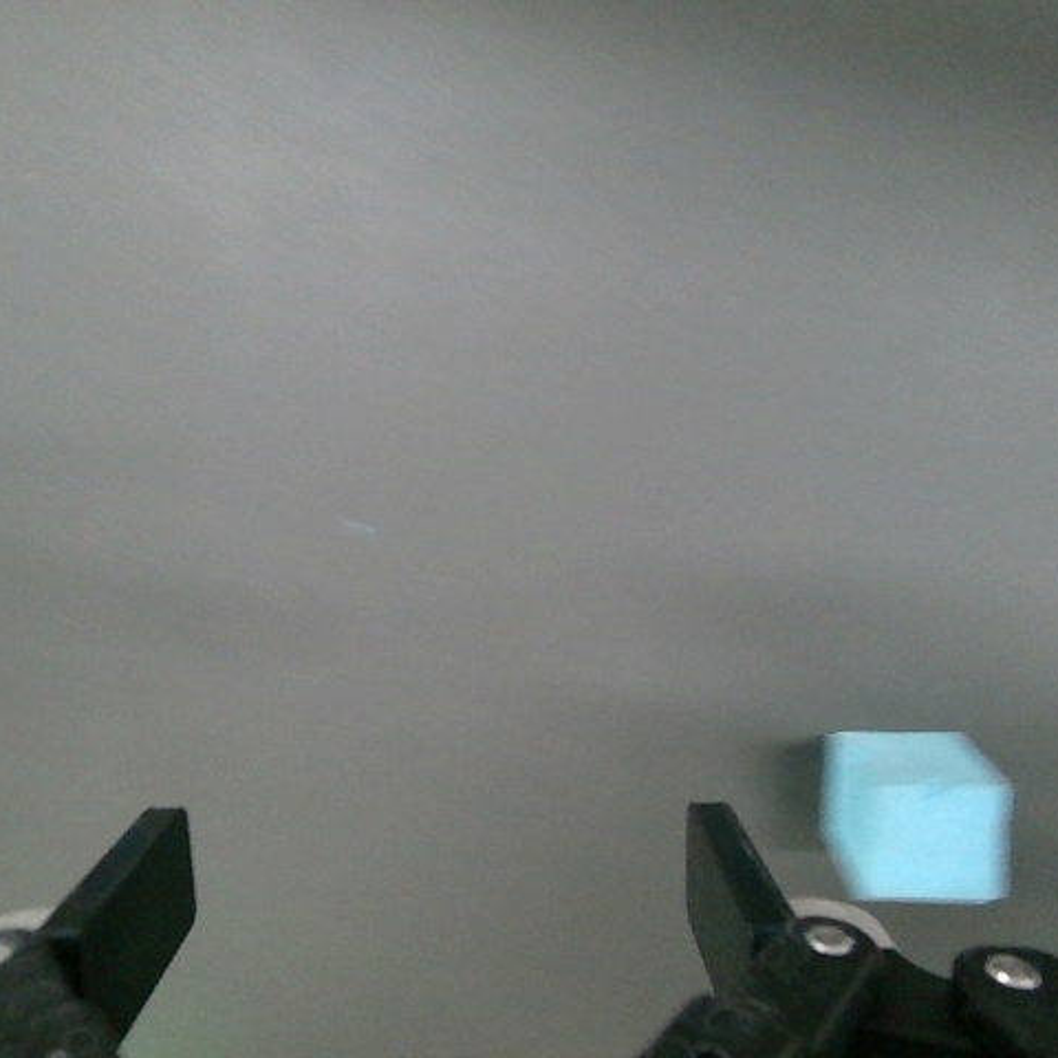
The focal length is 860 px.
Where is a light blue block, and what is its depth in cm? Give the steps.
Location: (918, 810)
Opposite edges: (916, 732), (916, 900)
Apparent size = 900 - 732 = 168 px
True size ≈ 8.2 cm
Depth = focal length · true size / apparent size = 860 · 8.2 / 168 = 42.0 cm
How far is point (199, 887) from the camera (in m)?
0.506
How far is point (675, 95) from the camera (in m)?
0.388
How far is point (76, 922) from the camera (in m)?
0.115
